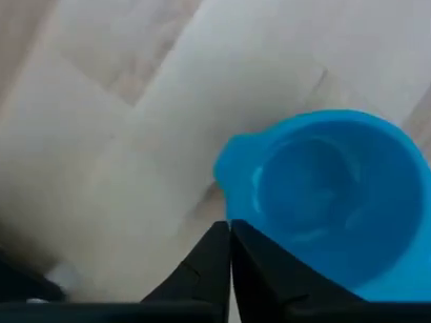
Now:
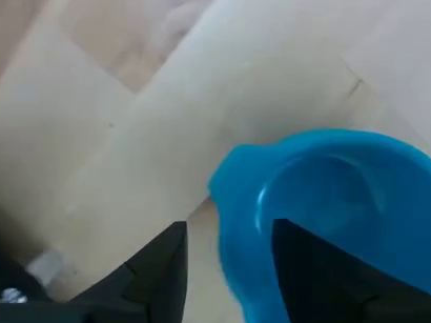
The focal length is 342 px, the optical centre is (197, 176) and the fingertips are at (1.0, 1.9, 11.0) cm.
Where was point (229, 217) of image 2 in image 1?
[234, 201]
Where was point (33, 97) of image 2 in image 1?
[35, 119]
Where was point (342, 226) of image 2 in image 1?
[325, 202]
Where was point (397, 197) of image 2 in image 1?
[372, 163]
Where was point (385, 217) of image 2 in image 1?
[361, 187]
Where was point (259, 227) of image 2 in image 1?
[258, 209]
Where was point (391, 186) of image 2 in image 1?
[365, 156]
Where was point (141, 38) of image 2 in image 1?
[132, 54]
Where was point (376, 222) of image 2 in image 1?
[354, 192]
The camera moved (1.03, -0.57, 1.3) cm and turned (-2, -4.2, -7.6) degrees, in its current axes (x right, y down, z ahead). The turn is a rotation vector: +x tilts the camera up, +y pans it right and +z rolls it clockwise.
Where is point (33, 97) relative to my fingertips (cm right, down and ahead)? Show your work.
Match in image 1: (35, 119)
Lens distortion: small
Without the rotation = (35, 119) rotated by (2, 4.2, 7.6) degrees = (73, 90)
Parallax in x = 73 − 33 = 40 px
Pixels from centre = 73 − 197 = -124 px
Depth = (focal length × move right − pixels from centre × move ahead) ÷ parallax = (342 × 1.03 − (-124) × 1.3) ÷ 40 = (352.26 − (-161.2)) ÷ 40 = 513.46 ÷ 40 = 12.8 cm
Right of the camera = (x − centre x) × depth ÷ focal length = (33 − 197) × 12.8 ÷ 342 = -6.1 cm
Down from the camera = (y − centre y) × depth ÷ focal length = (97 − 176) × 12.8 ÷ 342 = -3.0 cm
Offset = (right, down, depth) − fingertips = (-6.1, -3.0, 12.8) − (1.0, 1.9, 11.0) = (-7.1, -4.9, 1.8) cm
If I closed now, would that point be between the fingertips? no
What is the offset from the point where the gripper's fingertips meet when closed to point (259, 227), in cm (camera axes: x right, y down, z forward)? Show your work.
Match in image 1: (258, 209)
Lens distortion: small
Without the rotation = (258, 209) rotated by (2, 4.2, 7.6) degrees = (280, 207)
Parallax in x = 280 − 259 = 21 px
Pixels from centre = 280 − 197 = 83 px
Depth = (focal length × move right − pixels from centre × move ahead) ÷ parallax = (342 × 1.03 − 83 × 1.3) ÷ 21 = (352.26 − 107.9) ÷ 21 = 244.36 ÷ 21 = 11.6 cm
Right of the camera = (x − centre x) × depth ÷ focal length = (259 − 197) × 11.6 ÷ 342 = 2.1 cm
Down from the camera = (y − centre y) × depth ÷ focal length = (227 − 176) × 11.6 ÷ 342 = 1.7 cm
Offset = (right, down, depth) − fingertips = (2.1, 1.7, 11.6) − (1.0, 1.9, 11.0) = (1.1, -0.2, 0.6) cm
If I closed now, would that point be between the fingertips? maybe
